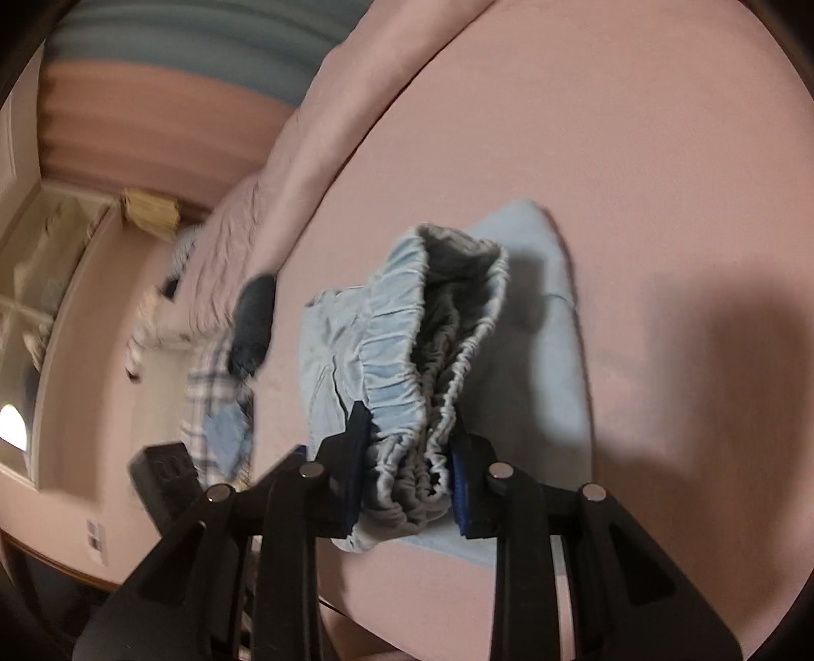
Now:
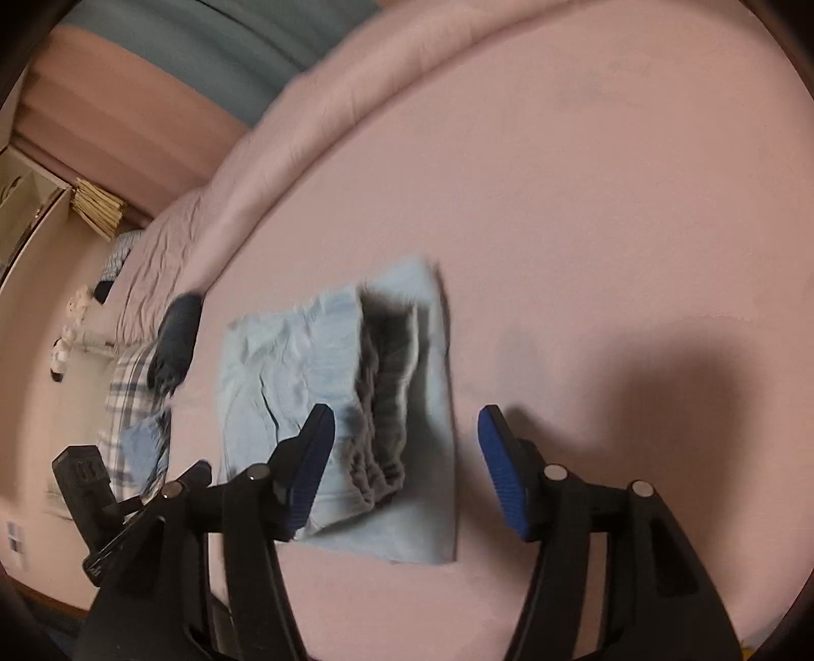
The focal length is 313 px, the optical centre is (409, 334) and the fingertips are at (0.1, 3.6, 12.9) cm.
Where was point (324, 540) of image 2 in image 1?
[421, 539]
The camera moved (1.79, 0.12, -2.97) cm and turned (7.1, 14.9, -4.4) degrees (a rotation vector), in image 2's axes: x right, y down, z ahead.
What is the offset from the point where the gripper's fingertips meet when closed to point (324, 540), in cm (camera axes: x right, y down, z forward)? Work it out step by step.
In image 1: (421, 539)
Lens distortion: too large to triangulate
Depth by eye ≈ 15.3 cm
Right of the camera ≈ -5.1 cm
Down from the camera ≈ 12.4 cm
Offset = (right, down, depth) - fingertips = (-5.1, 12.4, 15.3) - (0.1, 3.6, 12.9) = (-5.2, 8.8, 2.4) cm
Between the fingers? no
